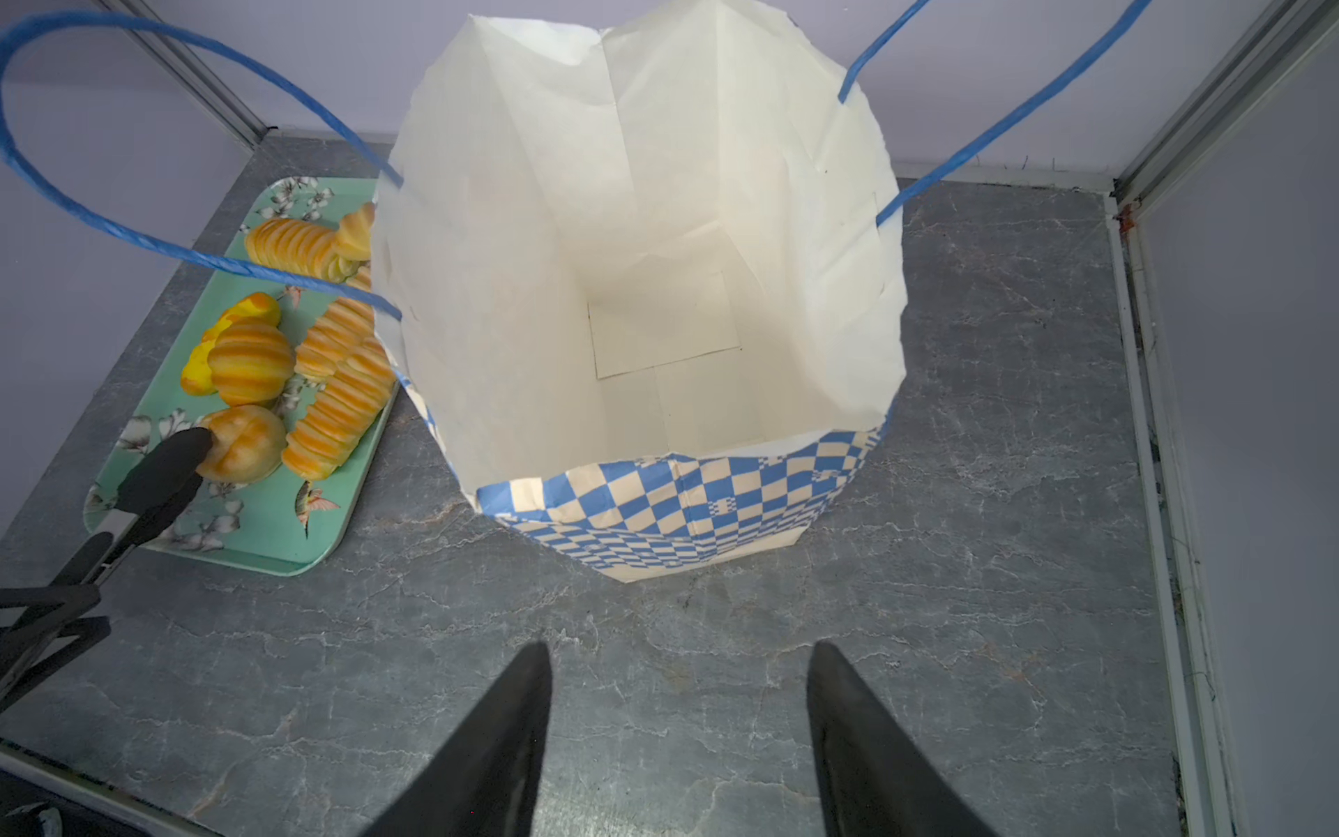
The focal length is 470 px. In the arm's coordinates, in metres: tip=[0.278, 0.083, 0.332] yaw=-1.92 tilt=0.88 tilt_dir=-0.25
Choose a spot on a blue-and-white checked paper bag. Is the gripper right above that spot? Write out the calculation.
Blue-and-white checked paper bag: at (639, 266)
Spot straight below the gripper: (720, 632)
Error right in the picture ≈ -0.064 m
Error up in the picture ≈ 0.304 m
Picture right, in the arm's axes = (cos(yaw), sin(yaw)) = (cos(-1.92), sin(-1.92)) = (-0.342, -0.940)
Picture up, in the arm's axes = (-sin(yaw), cos(yaw)) = (0.940, -0.342)
Move = error right × picture right + error up × picture up = -0.064 × (-0.342, -0.940) + 0.304 × (0.940, -0.342) = (0.308, -0.044) m
Goal = tip + move = (0.278, 0.083) + (0.308, -0.044) = (0.586, 0.039) m
Distance to move = √(0.308² + (-0.044)²) = 0.311 m
Lined up (within 0.02 m)? 0.311 ≥ 0.02, so no
